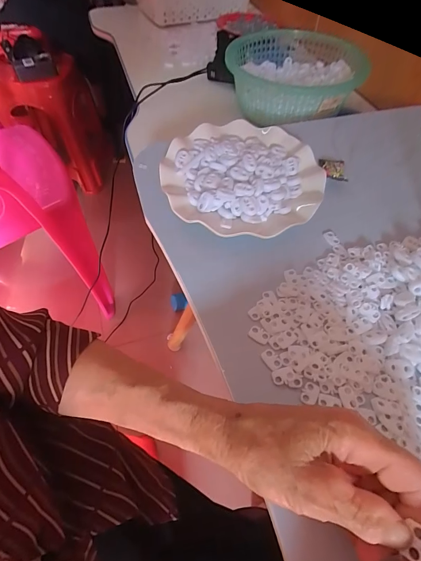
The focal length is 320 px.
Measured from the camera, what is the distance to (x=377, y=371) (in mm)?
266

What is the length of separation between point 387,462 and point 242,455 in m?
0.08

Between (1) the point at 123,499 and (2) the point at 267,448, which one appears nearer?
(2) the point at 267,448

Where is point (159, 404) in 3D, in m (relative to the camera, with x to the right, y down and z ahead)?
(-0.035, 0.086, 0.222)

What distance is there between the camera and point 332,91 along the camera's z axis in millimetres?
483

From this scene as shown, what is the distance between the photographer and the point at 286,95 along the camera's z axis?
1.586 feet

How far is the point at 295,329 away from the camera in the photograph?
28.7cm

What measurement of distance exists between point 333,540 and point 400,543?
0.06m

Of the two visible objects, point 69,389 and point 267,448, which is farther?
point 69,389

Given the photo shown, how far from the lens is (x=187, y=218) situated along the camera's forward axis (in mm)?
322

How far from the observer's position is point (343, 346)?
0.27 m

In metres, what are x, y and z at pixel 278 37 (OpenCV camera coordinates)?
(0.123, -0.443, 0.588)

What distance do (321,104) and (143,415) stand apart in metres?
0.51

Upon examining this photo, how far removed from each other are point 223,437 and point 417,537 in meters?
0.11

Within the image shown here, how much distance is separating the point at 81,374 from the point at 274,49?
64.6cm

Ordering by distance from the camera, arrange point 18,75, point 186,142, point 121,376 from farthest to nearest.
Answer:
point 18,75, point 186,142, point 121,376

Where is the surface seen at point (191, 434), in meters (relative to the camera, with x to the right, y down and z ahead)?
(-0.013, 0.100, 0.209)

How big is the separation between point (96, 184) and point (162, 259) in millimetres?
806

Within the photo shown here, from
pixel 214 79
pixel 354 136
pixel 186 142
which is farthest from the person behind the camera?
pixel 214 79

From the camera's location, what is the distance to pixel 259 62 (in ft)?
2.00

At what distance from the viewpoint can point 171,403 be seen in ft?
0.71

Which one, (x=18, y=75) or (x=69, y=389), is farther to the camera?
(x=18, y=75)

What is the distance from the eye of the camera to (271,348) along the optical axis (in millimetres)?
277
